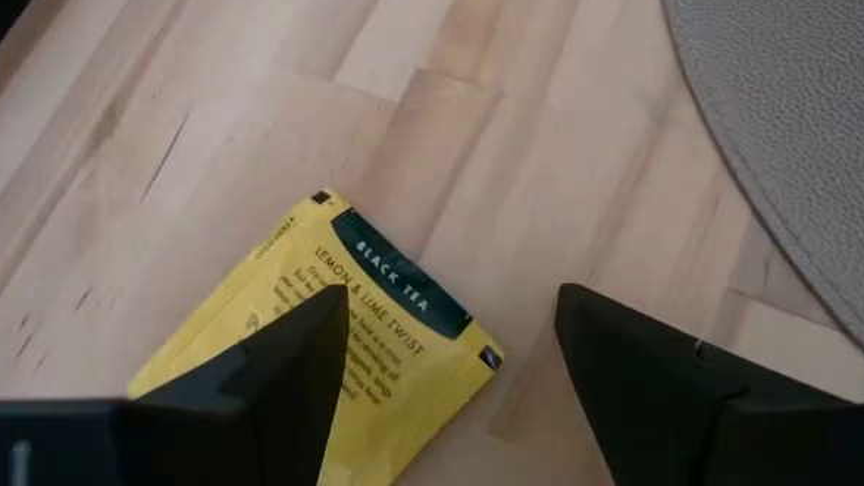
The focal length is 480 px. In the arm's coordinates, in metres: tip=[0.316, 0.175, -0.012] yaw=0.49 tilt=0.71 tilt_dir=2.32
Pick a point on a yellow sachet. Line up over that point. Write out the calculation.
Yellow sachet: pixel (425, 356)
Spot straight below the gripper: (457, 308)
Error right in the picture ≈ -0.007 m
Error up in the picture ≈ -0.010 m
Picture right, in the arm's axes = (cos(yaw), sin(yaw)) = (cos(0.49), sin(0.49)) = (0.882, 0.471)
Picture up, in the arm's axes = (-sin(yaw), cos(yaw)) = (-0.471, 0.882)
Move = error right * picture right + error up * picture up = -0.007 * (0.882, 0.471) + (-0.010) * (-0.471, 0.882) = (-0.001, -0.012) m
Goal = tip + move = (0.316, 0.175) + (-0.001, -0.012) = (0.315, 0.163) m
Length of the move = sqrt((-0.001)^2 + (-0.012)^2) = 0.012 m
Lined up to begin with (within 0.02 m)? 0.012 < 0.02, so yes
